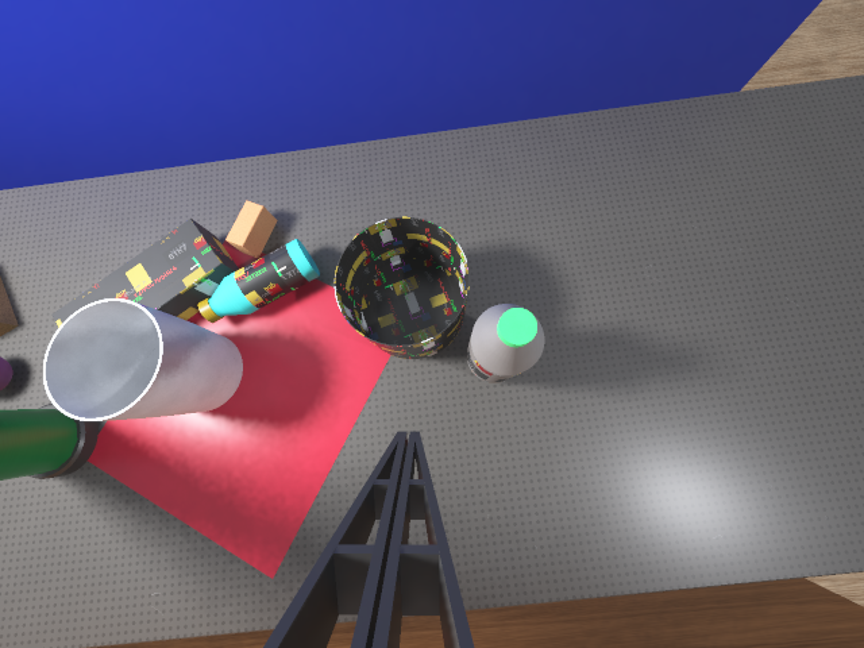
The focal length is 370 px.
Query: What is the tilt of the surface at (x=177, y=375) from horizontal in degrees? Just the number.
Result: 89
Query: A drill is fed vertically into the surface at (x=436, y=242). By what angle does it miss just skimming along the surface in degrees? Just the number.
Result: 1
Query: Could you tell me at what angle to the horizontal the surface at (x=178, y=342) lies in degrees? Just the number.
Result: 89
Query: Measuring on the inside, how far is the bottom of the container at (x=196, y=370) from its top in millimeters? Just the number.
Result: 140
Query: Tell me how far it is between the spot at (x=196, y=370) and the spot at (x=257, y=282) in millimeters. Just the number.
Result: 122
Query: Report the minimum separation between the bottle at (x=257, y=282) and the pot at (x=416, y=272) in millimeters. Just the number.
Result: 56
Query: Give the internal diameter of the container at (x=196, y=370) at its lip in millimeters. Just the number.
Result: 108
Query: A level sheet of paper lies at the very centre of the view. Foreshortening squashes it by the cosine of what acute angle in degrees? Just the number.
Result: 13
